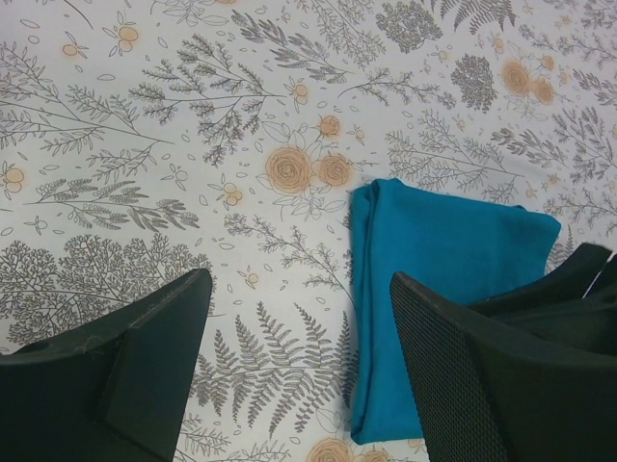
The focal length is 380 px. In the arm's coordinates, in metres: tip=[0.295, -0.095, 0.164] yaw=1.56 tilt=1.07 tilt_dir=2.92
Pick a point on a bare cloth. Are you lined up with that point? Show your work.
Bare cloth: at (299, 279)
Spot straight below the gripper: (230, 285)
Error right in the image ≈ 0.055 m
Error up in the image ≈ 0.006 m
Image right, in the arm's axes = (cos(yaw), sin(yaw)) = (cos(1.56), sin(1.56)) = (0.011, 1.000)
Image up, in the arm's axes = (-sin(yaw), cos(yaw)) = (-1.000, 0.011)
Move = error right × image right + error up × image up = 0.055 × (0.011, 1.000) + 0.006 × (-1.000, 0.011) = (-0.005, 0.055) m
Goal = tip + move = (0.295, -0.095) + (-0.005, 0.055) = (0.290, -0.040) m
Distance to move = √((-0.005)² + 0.055²) = 0.055 m
Lined up (within 0.02 m)? 0.055 ≥ 0.02, so no
